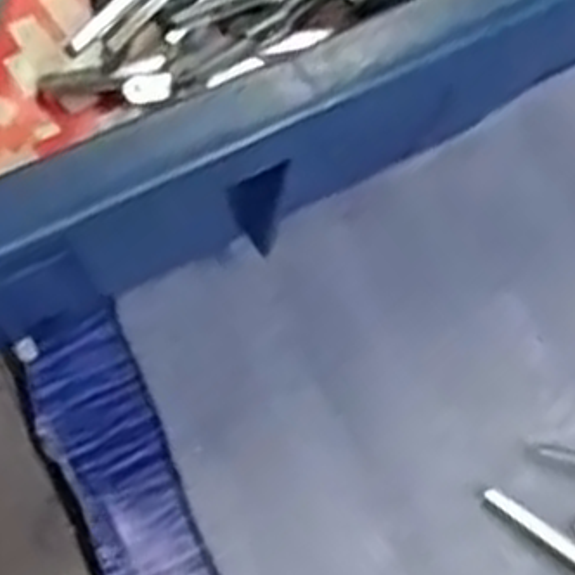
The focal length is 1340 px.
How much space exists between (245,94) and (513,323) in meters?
0.10

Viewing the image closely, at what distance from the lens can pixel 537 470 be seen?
0.29 meters

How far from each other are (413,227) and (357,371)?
3.7 centimetres

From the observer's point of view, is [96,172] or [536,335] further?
[536,335]

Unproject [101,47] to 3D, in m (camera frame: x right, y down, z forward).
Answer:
(-0.044, -0.056, 0.308)

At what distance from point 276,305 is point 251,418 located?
0.03 m

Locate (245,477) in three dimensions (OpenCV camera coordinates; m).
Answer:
(-0.009, 0.039, 0.280)

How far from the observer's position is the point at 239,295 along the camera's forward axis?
297 mm

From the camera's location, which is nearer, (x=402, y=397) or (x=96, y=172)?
(x=96, y=172)

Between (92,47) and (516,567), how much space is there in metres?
0.15

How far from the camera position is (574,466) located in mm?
291

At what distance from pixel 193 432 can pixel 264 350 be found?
0.02 m

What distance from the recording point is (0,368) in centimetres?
28.6

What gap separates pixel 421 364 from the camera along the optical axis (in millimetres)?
296

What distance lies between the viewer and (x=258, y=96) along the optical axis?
235mm

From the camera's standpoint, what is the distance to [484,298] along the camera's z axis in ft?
1.00

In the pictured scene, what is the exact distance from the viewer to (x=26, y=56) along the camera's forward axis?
0.32m

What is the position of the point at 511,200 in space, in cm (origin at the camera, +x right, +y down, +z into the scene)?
(5.1, -2.0, 31.2)

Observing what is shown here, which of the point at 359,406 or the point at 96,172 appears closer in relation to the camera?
the point at 96,172

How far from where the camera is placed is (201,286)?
11.69 inches

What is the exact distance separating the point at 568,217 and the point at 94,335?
11.2cm
